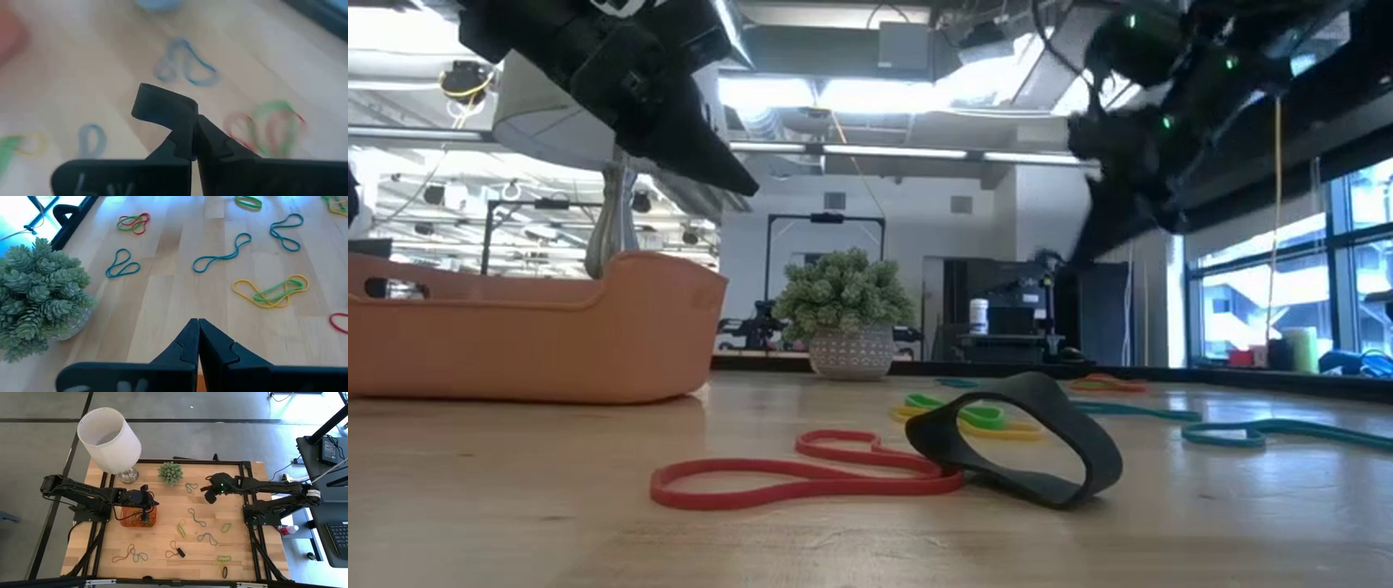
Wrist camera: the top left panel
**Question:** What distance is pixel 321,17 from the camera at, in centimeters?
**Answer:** 24.5 centimeters from the camera.

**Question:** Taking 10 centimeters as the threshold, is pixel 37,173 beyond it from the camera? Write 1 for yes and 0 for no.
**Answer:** 1

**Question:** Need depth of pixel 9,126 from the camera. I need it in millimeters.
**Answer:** Estimated at 251 millimeters.

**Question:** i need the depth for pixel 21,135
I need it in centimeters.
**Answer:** 24.5 centimeters.

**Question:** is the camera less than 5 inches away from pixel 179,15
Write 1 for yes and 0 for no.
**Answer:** 0

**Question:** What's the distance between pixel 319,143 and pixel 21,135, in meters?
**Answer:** Estimated: 0.384 meters.

